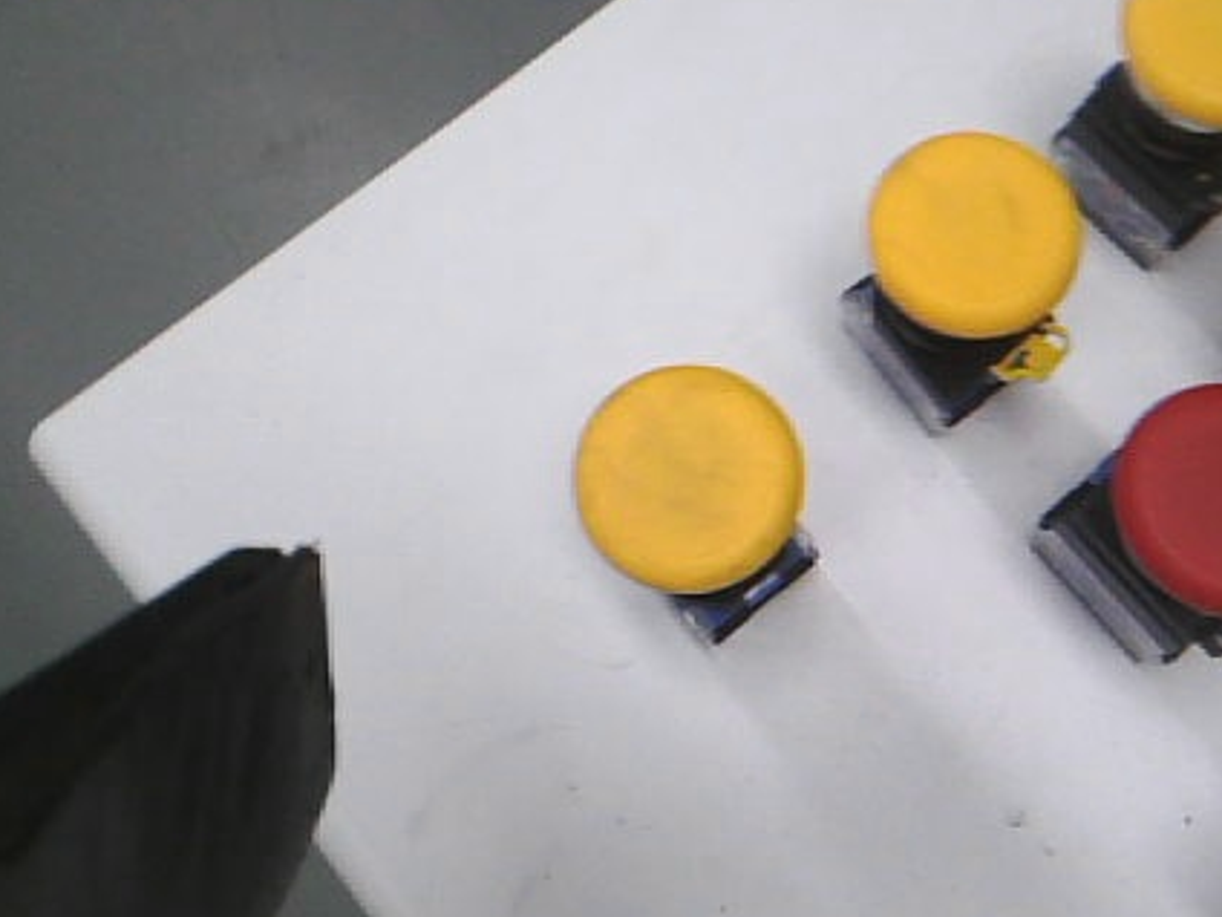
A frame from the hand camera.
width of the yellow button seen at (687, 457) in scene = 3.7 centimeters.
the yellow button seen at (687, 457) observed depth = 23.2 centimeters.
